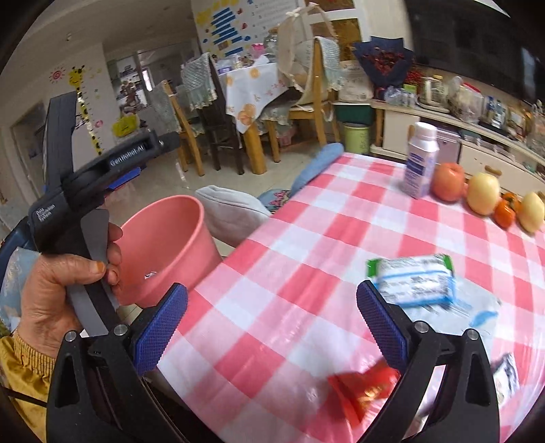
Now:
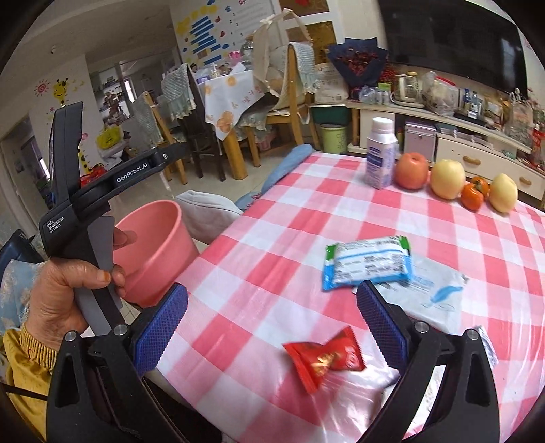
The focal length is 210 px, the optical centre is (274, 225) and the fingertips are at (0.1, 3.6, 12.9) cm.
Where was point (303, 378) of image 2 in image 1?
[346, 411]
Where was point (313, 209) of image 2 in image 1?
[350, 216]
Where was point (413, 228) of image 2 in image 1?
[451, 245]
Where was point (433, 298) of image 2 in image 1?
[471, 323]
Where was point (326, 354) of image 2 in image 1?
[373, 388]
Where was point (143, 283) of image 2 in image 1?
[160, 290]
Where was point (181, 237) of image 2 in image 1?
[203, 239]
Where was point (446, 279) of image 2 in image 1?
[484, 303]
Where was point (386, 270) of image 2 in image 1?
[432, 293]
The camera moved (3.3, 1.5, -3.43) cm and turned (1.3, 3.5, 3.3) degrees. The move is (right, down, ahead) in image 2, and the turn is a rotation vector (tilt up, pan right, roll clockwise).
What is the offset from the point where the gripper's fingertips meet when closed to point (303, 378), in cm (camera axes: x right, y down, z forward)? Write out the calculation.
Match in image 1: (346, 411)
Lens distortion: too large to triangulate
Estimated depth ≈ 13.6 cm
Right of the camera ≈ 2.4 cm
Down from the camera ≈ 12.4 cm
Offset = (right, down, depth) - fingertips = (2.4, 12.4, 13.6) - (0.1, 3.6, 12.9) = (2.3, 8.8, 0.7) cm
Is that point where the fingertips would close? no
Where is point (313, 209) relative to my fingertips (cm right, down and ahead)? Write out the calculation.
Match in image 1: (350, 216)
Lens distortion: too large to triangulate
Estimated depth ≈ 36.2 cm
Right of the camera = (x - centre x) · depth / focal length = (313 - 274) · 36.2 / 210 = 6.7 cm
Down from the camera = (y - centre y) · depth / focal length = (209 - 225) · 36.2 / 210 = -2.8 cm
Offset = (right, down, depth) - fingertips = (6.7, -2.8, 36.2) - (0.1, 3.6, 12.9) = (6.6, -6.4, 23.3) cm
Is that point where the fingertips would close? no
